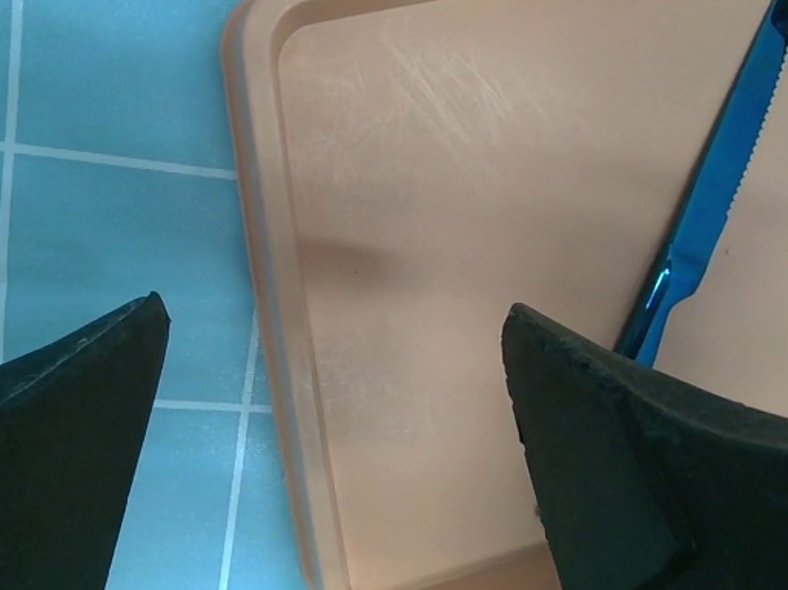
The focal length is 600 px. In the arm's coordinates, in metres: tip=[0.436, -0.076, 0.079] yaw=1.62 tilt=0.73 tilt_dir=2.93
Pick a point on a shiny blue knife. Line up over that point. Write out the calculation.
Shiny blue knife: at (675, 277)
Going straight down, the gripper lands at: (302, 275)
Gap right in the picture ~ 0.138 m
Gap up in the picture ~ -0.007 m
Picture right, in the arm's axes = (cos(yaw), sin(yaw)) = (cos(1.62), sin(1.62)) = (-0.049, 0.999)
Picture up, in the arm's axes = (-sin(yaw), cos(yaw)) = (-0.999, -0.049)
Move = gap right * picture right + gap up * picture up = 0.138 * (-0.049, 0.999) + (-0.007) * (-0.999, -0.049) = (0.000, 0.138) m
Goal = tip + move = (0.436, -0.076) + (0.000, 0.138) = (0.436, 0.062) m
Length of the move = sqrt(0.000**2 + 0.138**2) = 0.138 m
Lined up already (within 0.02 m)? 0.138 >= 0.02, so no
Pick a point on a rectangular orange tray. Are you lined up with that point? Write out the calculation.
Rectangular orange tray: at (473, 123)
Going straight down, the gripper lands at: (302, 275)
Gap right in the picture ~ 0.056 m
Gap up in the picture ~ 0.047 m
Picture right, in the arm's axes = (cos(yaw), sin(yaw)) = (cos(1.62), sin(1.62)) = (-0.049, 0.999)
Picture up, in the arm's axes = (-sin(yaw), cos(yaw)) = (-0.999, -0.049)
Move = gap right * picture right + gap up * picture up = 0.056 * (-0.049, 0.999) + 0.047 * (-0.999, -0.049) = (-0.050, 0.054) m
Goal = tip + move = (0.436, -0.076) + (-0.050, 0.054) = (0.386, -0.022) m
Length of the move = sqrt((-0.050)**2 + 0.054**2) = 0.074 m
Lined up (within 0.02 m)? 0.074 >= 0.02, so no
